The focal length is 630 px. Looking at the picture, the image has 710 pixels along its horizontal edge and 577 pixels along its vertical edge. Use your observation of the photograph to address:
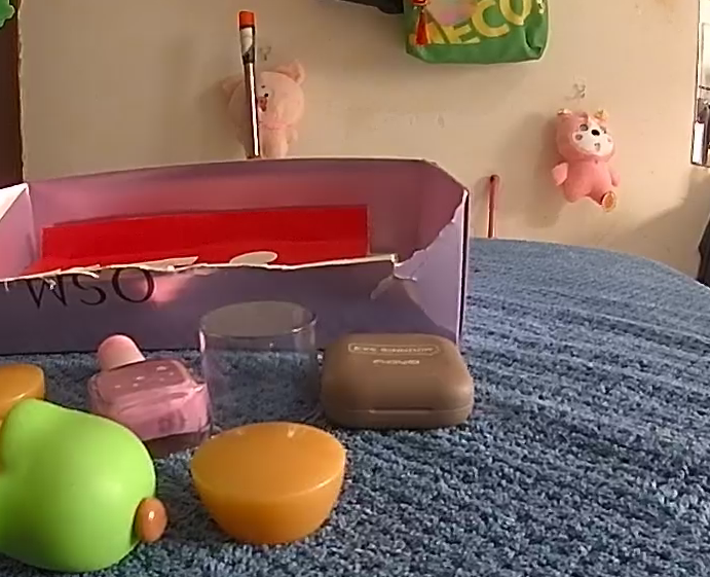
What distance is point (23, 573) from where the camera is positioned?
0.12 metres

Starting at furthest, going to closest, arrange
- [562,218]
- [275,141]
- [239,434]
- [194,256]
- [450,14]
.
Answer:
[562,218] > [275,141] > [450,14] > [194,256] > [239,434]

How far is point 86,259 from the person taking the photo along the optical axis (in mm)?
454

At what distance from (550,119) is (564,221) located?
0.861ft

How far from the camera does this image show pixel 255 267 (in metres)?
0.24

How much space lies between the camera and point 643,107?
4.854ft

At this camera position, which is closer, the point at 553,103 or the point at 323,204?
the point at 323,204

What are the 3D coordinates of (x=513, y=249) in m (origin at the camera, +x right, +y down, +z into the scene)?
(0.131, -0.036, 0.518)

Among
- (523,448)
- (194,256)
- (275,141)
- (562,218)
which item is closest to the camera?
(523,448)

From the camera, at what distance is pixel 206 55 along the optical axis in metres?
1.46

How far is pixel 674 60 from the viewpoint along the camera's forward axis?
144.6 centimetres

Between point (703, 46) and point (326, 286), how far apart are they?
5.474ft

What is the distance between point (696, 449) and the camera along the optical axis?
177mm

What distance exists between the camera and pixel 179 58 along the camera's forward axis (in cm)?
146.6

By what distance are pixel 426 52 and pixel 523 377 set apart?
1261 millimetres

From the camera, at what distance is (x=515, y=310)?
0.33 meters

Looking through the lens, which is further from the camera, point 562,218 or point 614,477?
point 562,218

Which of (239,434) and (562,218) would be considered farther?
(562,218)

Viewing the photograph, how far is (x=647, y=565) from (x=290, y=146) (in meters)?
1.46

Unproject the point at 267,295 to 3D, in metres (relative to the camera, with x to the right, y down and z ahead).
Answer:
(-0.035, 0.002, 0.251)

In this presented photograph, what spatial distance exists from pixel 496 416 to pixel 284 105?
1.31m

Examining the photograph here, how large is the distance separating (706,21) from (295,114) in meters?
1.12

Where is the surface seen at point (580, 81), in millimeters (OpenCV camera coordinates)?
(552, -545, 1466)
